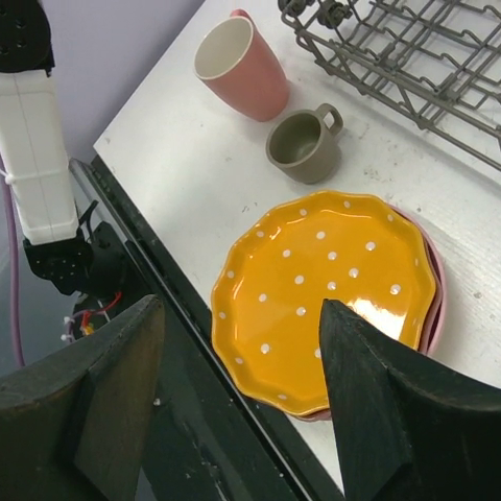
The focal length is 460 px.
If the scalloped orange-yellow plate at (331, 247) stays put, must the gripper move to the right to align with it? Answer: yes
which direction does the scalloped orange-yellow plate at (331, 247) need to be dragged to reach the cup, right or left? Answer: left
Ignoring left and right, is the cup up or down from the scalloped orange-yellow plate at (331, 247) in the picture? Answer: up
